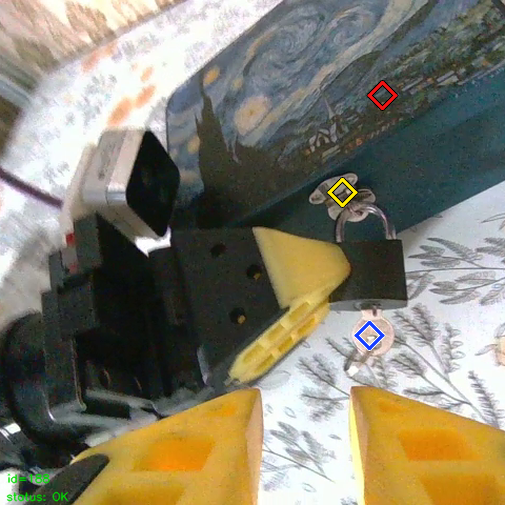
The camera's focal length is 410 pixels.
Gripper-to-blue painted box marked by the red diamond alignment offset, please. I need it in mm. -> Right 33 mm, then up 59 mm
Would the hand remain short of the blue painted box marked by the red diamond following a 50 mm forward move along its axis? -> Yes
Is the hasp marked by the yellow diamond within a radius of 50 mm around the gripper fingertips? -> No
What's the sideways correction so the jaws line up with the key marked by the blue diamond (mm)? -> Right 26 mm
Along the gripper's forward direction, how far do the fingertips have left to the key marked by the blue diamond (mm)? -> About 62 mm
